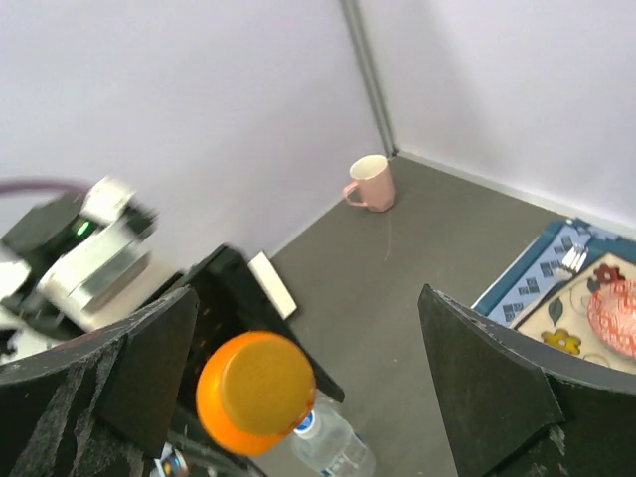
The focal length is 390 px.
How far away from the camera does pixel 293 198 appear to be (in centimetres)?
96.8

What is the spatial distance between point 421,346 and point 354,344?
0.387 ft

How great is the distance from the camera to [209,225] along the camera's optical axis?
0.868 m

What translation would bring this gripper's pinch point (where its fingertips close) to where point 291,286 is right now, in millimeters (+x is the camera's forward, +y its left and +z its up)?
(693, 53, -77)

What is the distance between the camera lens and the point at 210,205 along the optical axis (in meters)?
0.850

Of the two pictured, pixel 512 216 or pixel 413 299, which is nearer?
pixel 413 299

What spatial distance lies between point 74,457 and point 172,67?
0.754 m

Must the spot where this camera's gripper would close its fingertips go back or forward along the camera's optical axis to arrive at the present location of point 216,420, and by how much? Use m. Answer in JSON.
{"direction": "forward", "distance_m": 0.042}

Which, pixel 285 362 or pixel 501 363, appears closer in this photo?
pixel 501 363

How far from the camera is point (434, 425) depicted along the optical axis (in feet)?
1.813

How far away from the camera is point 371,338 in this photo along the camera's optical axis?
686 mm

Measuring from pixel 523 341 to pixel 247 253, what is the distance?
0.895 metres

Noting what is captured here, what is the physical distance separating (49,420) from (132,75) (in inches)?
29.05

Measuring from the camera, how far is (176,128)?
2.449 feet

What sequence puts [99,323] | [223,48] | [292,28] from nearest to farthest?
1. [99,323]
2. [223,48]
3. [292,28]

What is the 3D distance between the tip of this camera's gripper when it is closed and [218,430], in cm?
9.6

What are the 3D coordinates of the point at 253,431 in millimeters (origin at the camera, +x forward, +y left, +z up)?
(183, 30, -90)

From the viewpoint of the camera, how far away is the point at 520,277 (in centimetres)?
66.0

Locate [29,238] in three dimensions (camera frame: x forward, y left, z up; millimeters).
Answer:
(242, 181, 2)

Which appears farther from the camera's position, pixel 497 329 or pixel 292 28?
pixel 292 28

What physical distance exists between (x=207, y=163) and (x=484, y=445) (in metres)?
0.793

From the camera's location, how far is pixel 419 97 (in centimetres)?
88.0

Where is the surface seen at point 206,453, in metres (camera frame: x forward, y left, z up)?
(0.239, 0.069, -0.131)

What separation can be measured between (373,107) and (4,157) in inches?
30.40

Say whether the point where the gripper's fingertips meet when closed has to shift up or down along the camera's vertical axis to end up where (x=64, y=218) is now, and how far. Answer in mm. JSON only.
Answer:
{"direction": "up", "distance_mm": 35}

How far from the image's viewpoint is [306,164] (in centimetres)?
95.1

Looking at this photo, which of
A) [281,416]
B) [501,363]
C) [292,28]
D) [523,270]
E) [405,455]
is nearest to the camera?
[501,363]
